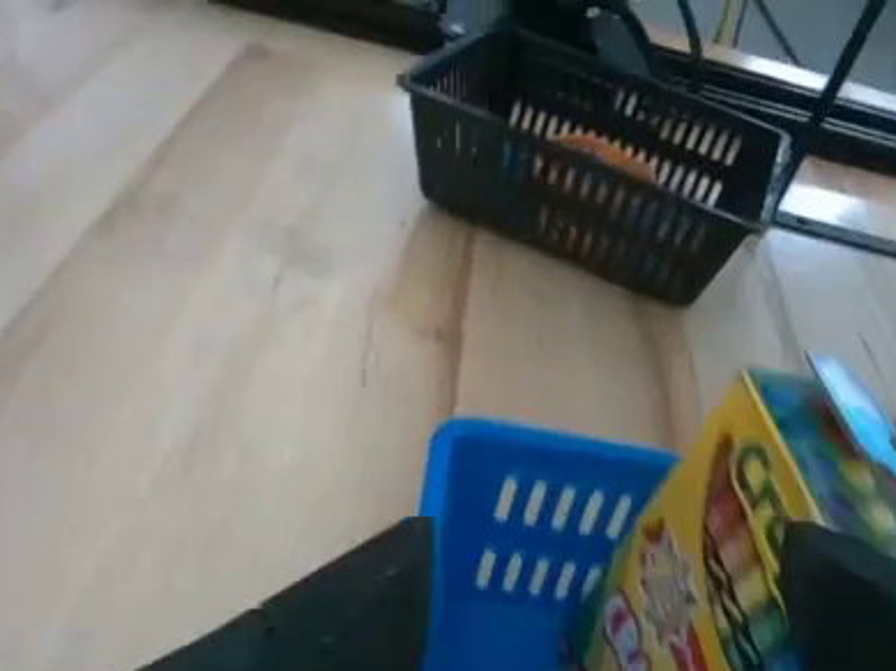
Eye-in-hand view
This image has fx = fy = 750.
How much further along its pointing direction must the tool tip go to reach the level of the black slotted plastic bin at (593, 167)? Measure in m. Answer in a sentence.
Depth-wise, along the approach, the black slotted plastic bin at (593, 167) lies in front of the fingers by 0.206 m.
how far is the black slotted plastic bin at (593, 167) off the gripper line vertically in the hand cam
Measure in m. Answer in a sentence.
The up/down offset of the black slotted plastic bin at (593, 167) from the tool axis, in the tool frame, is 0.046 m up.
